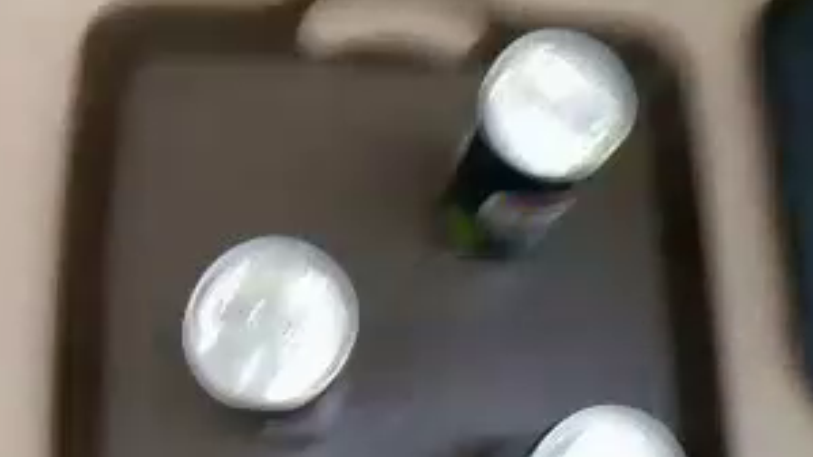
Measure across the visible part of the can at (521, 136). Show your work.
Actual size ≈ 4.4 cm
Endpoints: (478, 100), (575, 183)
Size in pixels = √((575 − 478)² + (183 − 100)²) = 128 px
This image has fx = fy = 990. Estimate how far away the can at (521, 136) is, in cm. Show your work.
Distance from the camera = focal length × actual size / size in pixels = 990 × 4.4 / 128 = 34.0 cm
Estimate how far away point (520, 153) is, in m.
0.326
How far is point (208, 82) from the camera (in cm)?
42.8
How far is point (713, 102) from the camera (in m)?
0.489
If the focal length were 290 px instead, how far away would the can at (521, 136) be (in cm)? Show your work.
Distance from the camera = focal length × actual size / size in pixels = 290 × 4.4 / 128 = 10.0 cm
